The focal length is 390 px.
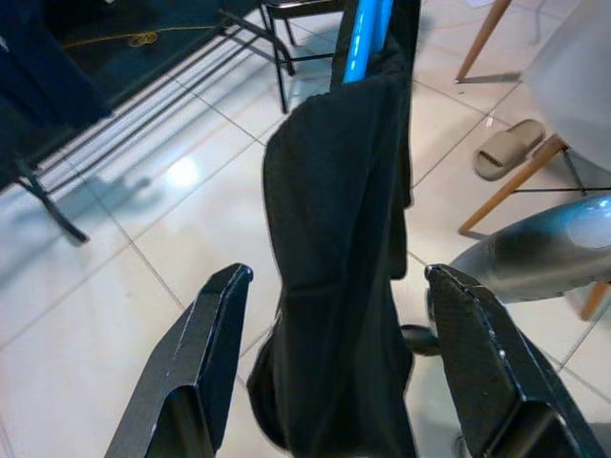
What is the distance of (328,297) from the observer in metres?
0.099

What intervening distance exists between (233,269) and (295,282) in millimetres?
20

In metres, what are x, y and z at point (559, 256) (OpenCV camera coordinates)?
(0.249, 0.029, 0.385)

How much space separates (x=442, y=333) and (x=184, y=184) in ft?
3.988

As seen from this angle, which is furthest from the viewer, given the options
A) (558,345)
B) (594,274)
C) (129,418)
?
(558,345)

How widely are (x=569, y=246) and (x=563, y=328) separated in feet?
1.962

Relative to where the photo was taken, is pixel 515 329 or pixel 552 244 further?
pixel 552 244

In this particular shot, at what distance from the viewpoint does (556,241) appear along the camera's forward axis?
0.387m

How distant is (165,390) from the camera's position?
6.7cm

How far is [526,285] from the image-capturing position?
432 millimetres

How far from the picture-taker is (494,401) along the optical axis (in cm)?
7.3

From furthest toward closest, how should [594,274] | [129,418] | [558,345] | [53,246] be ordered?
1. [53,246]
2. [558,345]
3. [594,274]
4. [129,418]

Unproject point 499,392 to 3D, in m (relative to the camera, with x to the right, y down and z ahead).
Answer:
(0.035, 0.031, 0.072)

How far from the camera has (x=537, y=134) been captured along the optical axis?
1.050m

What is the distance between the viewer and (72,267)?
3.635 feet

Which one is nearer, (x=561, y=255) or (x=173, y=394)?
(x=173, y=394)

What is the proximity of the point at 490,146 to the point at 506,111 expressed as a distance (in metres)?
0.201

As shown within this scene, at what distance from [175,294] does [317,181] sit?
1.009m

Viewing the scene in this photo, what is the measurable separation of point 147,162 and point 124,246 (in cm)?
32.3

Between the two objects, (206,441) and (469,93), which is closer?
(206,441)

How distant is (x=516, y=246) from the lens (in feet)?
1.401

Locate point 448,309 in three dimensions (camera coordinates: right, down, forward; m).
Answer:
(0.034, 0.020, 0.096)

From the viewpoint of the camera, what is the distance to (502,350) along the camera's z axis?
0.074 m
